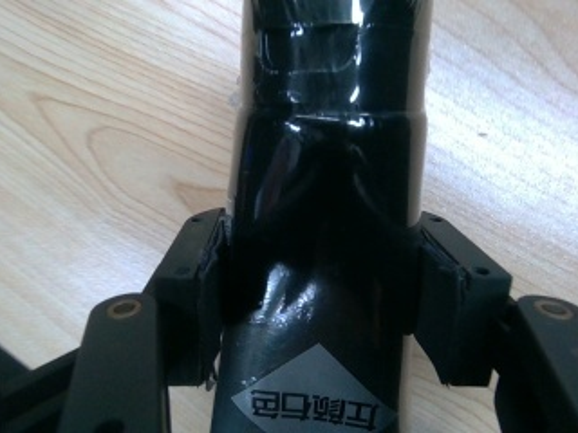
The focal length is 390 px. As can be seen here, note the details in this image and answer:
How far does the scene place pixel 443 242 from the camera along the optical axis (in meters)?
0.084

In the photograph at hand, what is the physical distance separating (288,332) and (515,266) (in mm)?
91

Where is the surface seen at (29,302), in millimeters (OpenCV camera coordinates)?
(-109, 36, 161)

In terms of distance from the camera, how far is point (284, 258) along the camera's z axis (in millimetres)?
78

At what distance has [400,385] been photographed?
0.270ft

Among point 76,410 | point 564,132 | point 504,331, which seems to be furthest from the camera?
point 564,132

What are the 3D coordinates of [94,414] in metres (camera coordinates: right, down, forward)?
(-0.024, 0.024, 0.047)

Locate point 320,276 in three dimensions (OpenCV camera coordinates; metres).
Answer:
(0.006, 0.012, 0.077)

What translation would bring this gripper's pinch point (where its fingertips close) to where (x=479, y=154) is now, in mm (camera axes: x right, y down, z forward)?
(56, -27, 17)

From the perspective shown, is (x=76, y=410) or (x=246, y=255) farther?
(x=246, y=255)

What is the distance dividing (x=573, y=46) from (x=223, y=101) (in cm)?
11.5

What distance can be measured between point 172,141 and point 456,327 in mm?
116

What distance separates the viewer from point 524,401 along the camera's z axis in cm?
6.5

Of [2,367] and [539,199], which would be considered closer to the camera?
[539,199]

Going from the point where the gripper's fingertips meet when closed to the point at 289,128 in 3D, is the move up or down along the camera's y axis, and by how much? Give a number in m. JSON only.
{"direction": "up", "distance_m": 0.023}

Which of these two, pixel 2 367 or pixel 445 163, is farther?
pixel 2 367

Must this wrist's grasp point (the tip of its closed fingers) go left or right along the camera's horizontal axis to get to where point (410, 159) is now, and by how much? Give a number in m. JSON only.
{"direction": "right", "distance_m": 0.018}

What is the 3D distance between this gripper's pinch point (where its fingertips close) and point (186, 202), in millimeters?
58

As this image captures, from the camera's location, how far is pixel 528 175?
128mm

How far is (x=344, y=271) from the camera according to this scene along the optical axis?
0.252 feet

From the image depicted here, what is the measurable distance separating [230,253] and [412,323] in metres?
0.043

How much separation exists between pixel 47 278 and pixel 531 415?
169 millimetres

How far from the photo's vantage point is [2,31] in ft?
0.514

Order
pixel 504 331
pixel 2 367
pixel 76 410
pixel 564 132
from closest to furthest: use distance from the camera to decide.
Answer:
pixel 76 410, pixel 504 331, pixel 564 132, pixel 2 367

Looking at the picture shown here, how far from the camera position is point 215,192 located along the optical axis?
0.476 ft

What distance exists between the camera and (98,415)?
0.047 meters
